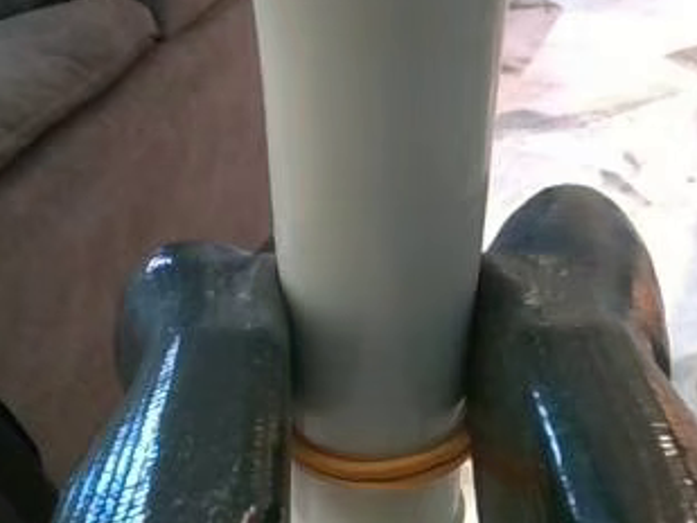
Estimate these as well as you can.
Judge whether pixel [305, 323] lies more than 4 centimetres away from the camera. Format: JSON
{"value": true}

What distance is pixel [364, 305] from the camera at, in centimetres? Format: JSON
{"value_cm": 8.7}

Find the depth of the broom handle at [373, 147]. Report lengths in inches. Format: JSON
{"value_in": 3.0}

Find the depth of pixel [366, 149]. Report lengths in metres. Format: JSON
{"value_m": 0.076}

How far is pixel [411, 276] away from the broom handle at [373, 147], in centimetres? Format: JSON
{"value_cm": 1.4}

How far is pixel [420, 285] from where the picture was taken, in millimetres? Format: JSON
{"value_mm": 84}

